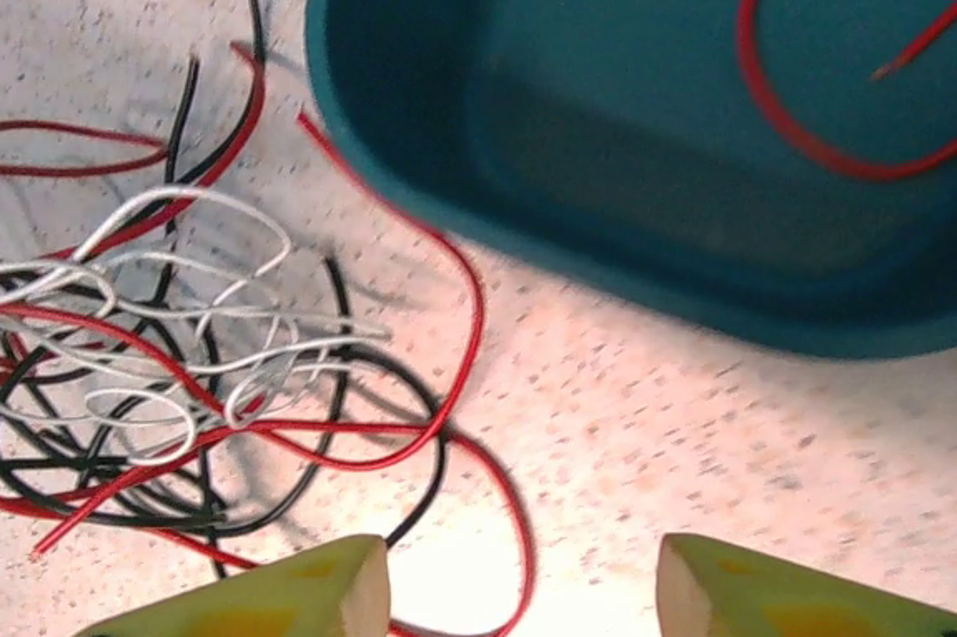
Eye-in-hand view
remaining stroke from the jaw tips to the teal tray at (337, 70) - 87 mm
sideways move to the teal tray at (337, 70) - 41 mm to the left
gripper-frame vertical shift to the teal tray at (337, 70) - 59 mm up
